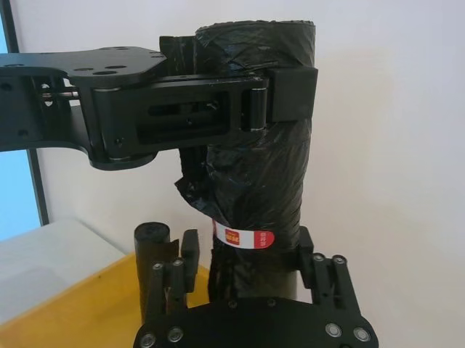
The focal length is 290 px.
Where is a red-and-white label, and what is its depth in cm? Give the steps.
Pixel: (244, 238)
Endpoints: (215, 232), (272, 243)
Size in the image = √((272 − 215)² + (243 − 232)²) = 58 px
True size ≈ 2.9 cm
Distance = focal length × true size / size in the image = 290 × 2.9 / 58 = 14.5 cm
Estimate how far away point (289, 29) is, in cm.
10.8
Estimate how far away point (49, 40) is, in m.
0.555
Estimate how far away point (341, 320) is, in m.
0.091
